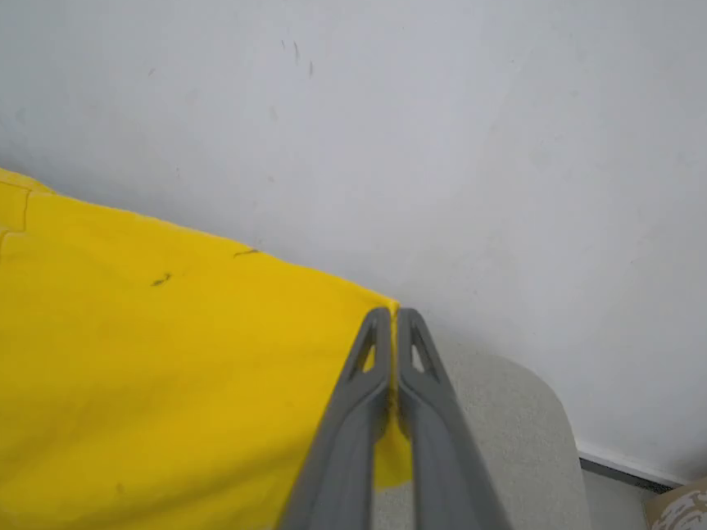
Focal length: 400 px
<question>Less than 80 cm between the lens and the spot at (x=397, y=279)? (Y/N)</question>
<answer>Y.</answer>
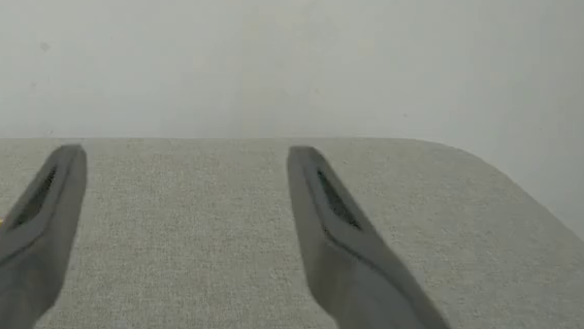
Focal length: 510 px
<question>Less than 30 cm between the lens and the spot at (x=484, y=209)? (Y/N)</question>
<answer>N.</answer>
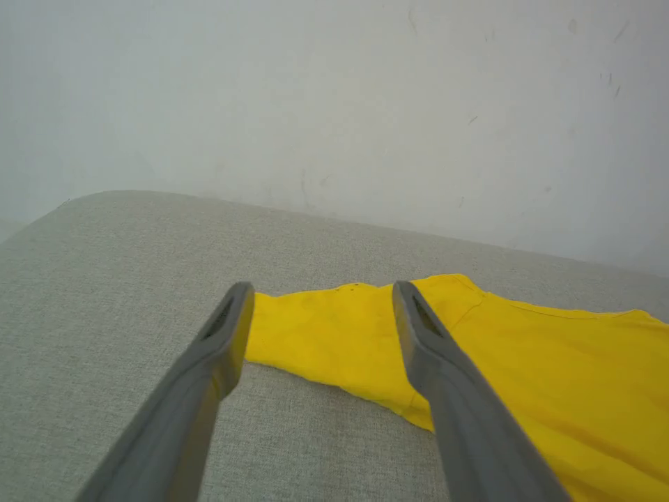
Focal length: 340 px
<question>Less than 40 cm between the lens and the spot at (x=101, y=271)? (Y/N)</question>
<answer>Y.</answer>
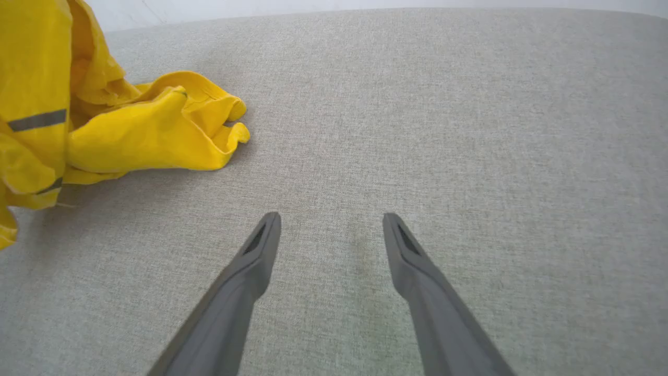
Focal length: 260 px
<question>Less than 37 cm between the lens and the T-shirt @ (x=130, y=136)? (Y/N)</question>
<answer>Y.</answer>
